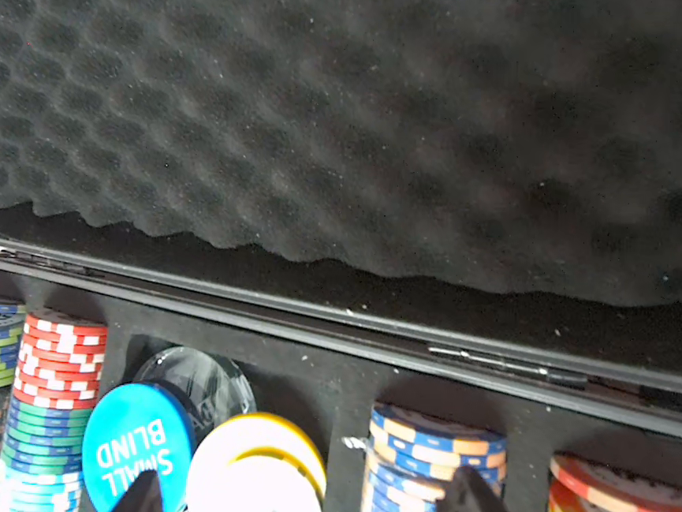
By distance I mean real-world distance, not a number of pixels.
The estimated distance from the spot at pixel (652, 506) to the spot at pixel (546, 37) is 105 mm.
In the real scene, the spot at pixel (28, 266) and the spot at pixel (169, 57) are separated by 127 mm, point to point.
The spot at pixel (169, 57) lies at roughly 169 mm from the camera.
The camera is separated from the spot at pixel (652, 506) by 136 mm.
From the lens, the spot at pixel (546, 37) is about 125 mm away.
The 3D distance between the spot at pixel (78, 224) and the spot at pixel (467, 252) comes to 167 mm.
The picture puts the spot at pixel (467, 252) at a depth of 163 mm.
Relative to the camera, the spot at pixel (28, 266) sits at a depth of 235 mm.
